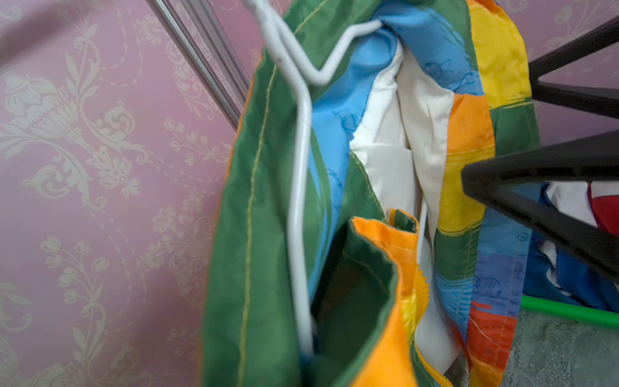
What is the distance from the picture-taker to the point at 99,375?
489mm

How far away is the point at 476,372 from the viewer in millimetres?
262

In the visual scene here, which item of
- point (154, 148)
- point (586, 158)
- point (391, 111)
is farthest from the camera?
point (154, 148)

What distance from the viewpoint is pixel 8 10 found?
0.370m

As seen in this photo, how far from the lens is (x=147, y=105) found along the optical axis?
525mm

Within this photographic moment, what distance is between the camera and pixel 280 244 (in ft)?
0.238

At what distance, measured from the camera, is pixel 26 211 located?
1.313ft

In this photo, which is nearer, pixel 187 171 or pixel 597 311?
pixel 597 311

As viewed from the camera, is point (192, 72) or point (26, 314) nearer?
point (26, 314)

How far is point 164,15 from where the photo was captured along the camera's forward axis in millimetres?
291

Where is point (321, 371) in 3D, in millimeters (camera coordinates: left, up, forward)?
(-2, -36, 65)

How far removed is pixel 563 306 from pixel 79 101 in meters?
0.740

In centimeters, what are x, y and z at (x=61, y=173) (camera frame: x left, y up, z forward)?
(36.7, 2.8, 42.9)

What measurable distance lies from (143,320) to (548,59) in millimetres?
649

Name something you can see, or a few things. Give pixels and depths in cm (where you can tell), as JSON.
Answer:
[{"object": "white wire hanger", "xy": [300, 197]}, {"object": "green basket", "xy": [614, 321], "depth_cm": 36.7}]

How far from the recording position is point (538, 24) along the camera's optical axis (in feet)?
1.306

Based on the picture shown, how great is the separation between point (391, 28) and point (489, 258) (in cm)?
16.5

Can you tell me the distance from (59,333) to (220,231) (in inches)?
21.46
